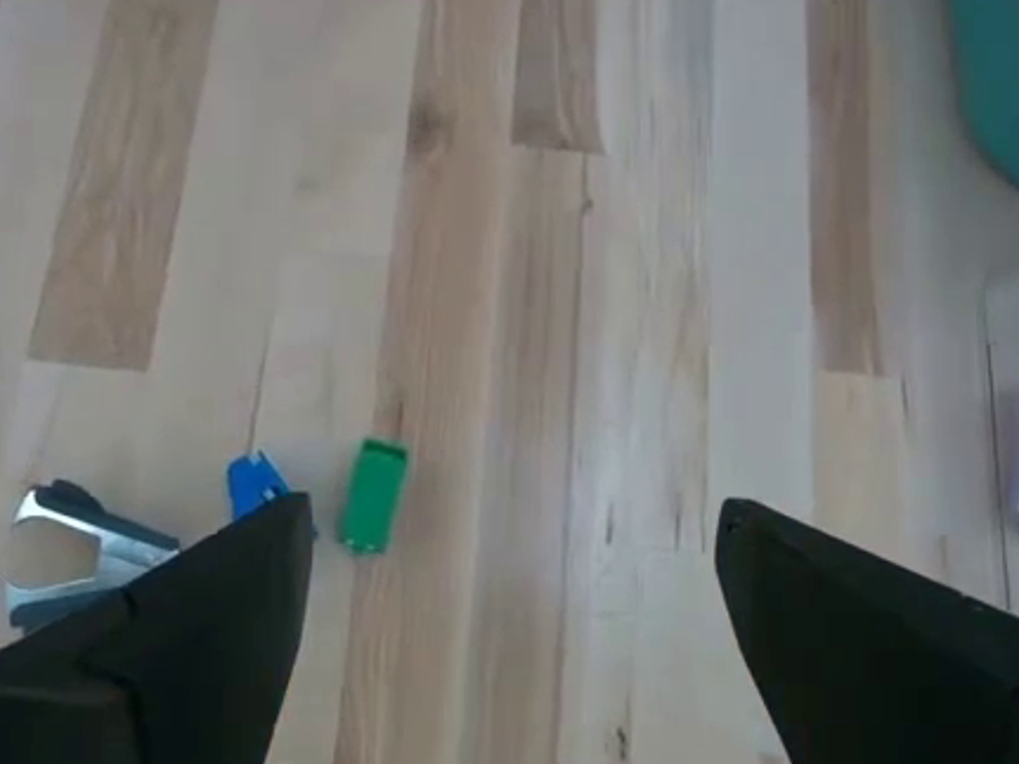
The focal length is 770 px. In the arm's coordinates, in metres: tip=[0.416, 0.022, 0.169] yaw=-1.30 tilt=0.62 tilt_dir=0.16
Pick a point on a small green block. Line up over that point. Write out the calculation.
Small green block: pixel (379, 476)
Where the gripper would land: (439, 572)
Offset right in the image ~ -0.022 m
Offset up in the image ~ 0.031 m
Image right, in the arm's axes = (cos(yaw), sin(yaw)) = (cos(-1.30), sin(-1.30)) = (0.267, -0.964)
Image up, in the arm's axes = (-sin(yaw), cos(yaw)) = (0.964, 0.267)
Move = offset right * image right + offset up * image up = -0.022 * (0.267, -0.964) + 0.031 * (0.964, 0.267) = (0.024, 0.029) m
Target = tip + move = (0.416, 0.022) + (0.024, 0.029) = (0.440, 0.051) m
Length of the move = sqrt(0.024**2 + 0.029**2) = 0.038 m
Lined up before the move (within 0.02 m)? 0.038 >= 0.02, so no
